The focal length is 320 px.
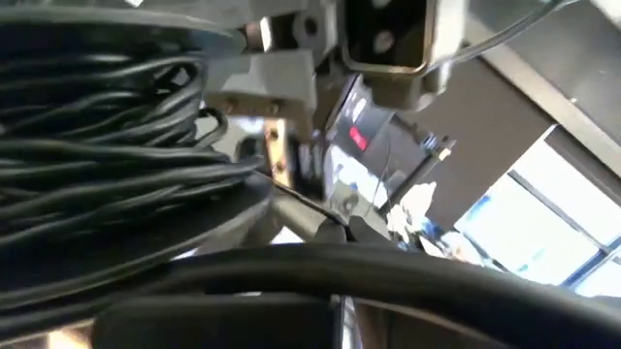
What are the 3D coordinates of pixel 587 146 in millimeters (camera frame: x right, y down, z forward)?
(2621, -274, 2992)

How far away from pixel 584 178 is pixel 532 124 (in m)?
0.869

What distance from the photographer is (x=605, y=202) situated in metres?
3.223

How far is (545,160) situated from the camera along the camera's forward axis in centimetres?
316.3

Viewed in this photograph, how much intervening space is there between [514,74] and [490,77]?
0.214 metres

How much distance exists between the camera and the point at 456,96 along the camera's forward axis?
2957 millimetres

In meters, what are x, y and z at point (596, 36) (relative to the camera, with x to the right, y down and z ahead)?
(2.508, -1.247, 2.781)

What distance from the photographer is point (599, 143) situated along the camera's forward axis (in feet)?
9.768

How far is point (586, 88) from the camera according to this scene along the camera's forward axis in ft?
9.410

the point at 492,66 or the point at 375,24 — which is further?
the point at 492,66

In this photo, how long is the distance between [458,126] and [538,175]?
3.450 feet

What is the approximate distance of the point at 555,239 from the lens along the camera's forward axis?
3358 mm

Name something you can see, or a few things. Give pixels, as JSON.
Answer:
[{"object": "wound cord", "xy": [97, 145]}]

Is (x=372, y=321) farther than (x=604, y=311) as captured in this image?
Yes

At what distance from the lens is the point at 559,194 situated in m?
3.244

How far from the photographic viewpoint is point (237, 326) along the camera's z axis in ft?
0.114

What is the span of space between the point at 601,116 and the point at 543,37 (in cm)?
94.0

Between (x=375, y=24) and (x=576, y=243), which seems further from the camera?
(x=576, y=243)
